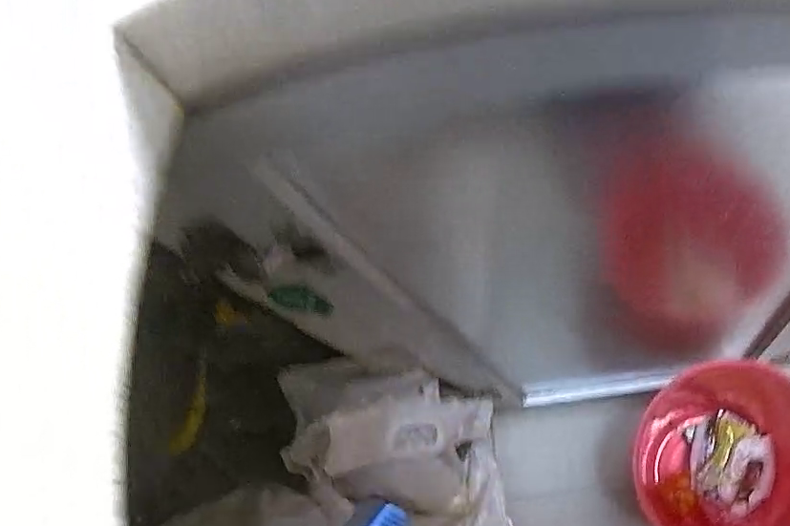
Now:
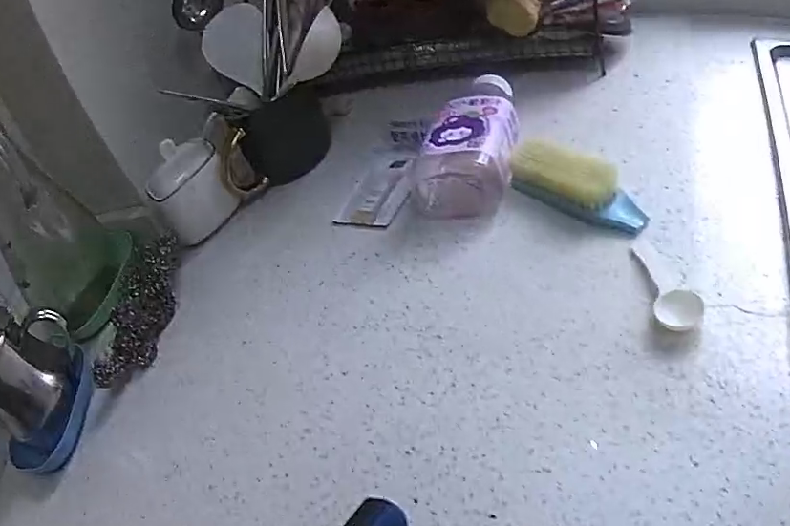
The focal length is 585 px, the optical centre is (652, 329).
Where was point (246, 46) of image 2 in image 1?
out of view
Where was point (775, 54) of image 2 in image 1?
out of view
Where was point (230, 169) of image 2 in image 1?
out of view
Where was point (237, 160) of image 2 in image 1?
out of view
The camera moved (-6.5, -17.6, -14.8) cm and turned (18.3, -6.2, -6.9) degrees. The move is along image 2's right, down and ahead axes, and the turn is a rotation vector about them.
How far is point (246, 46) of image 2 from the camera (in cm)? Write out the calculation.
Match in image 1: out of view, so can't triangulate
Estimated depth ≈ 39.8 cm
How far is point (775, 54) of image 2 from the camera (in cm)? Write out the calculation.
Match in image 1: out of view, so can't triangulate
Estimated depth ≈ 53.6 cm
